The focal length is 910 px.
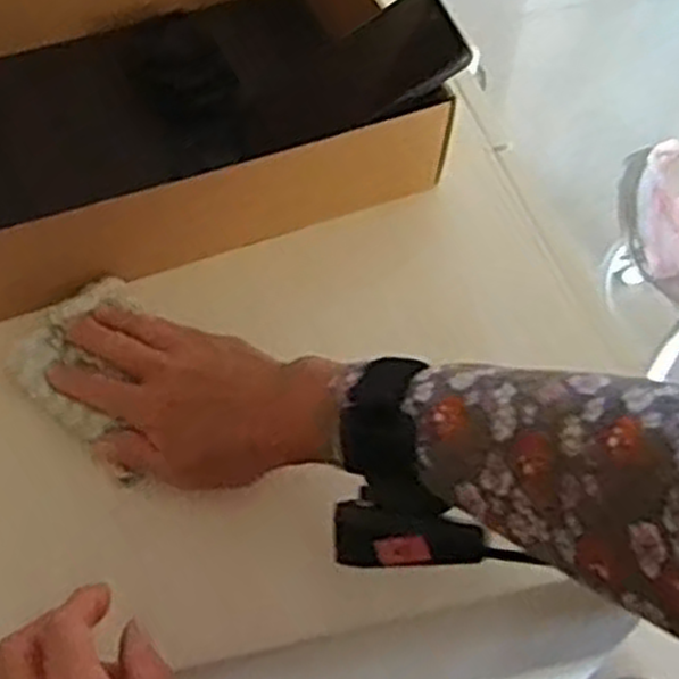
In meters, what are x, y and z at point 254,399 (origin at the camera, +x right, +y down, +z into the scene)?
(-0.046, 0.028, 0.468)

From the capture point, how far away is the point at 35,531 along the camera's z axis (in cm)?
53.5

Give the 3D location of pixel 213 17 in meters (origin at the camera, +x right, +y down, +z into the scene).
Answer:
(-0.103, -0.259, 0.696)

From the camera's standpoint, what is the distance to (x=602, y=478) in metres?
0.36

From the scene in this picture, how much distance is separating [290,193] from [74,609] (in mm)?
315

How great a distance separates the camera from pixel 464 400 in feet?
1.31

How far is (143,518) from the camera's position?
0.57 meters

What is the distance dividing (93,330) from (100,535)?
12.3 centimetres

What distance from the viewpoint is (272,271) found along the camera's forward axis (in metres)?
0.59

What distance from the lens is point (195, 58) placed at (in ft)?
2.21

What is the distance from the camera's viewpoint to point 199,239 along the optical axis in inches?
22.98

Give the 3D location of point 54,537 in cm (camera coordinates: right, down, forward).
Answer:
(-17.0, 11.3, 53.9)

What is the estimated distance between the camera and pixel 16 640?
373 mm

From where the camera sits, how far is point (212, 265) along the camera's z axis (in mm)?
587
